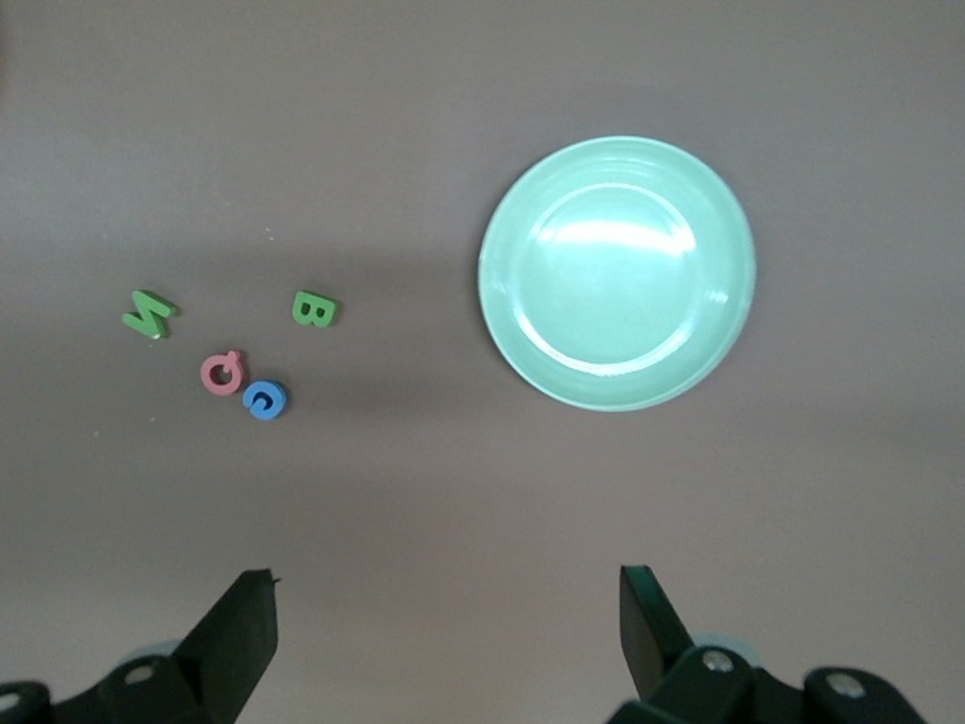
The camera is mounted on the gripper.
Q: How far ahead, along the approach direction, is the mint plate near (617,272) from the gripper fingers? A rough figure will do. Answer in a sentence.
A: Depth-wise, along the approach, the mint plate near (617,272) lies in front of the fingers by 29 centimeters.
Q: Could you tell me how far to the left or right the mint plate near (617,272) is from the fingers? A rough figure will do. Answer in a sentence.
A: The side offset from the fingertips to the mint plate near (617,272) works out to 11 centimeters right.
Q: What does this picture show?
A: It shows an empty mint-green plate and four small colourful letters on a plain surface, with two dark gripper fingers at the bottom.
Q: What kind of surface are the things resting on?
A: They are on a plain, smooth grey-brown surface.
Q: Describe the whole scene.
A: A shiny mint-green plate sits empty on the right side of a plain grey-brown surface. To its left are four small letter-shaped pieces: two green, one pink and one blue. The dark fingers of a gripper reach in from the bottom edge.
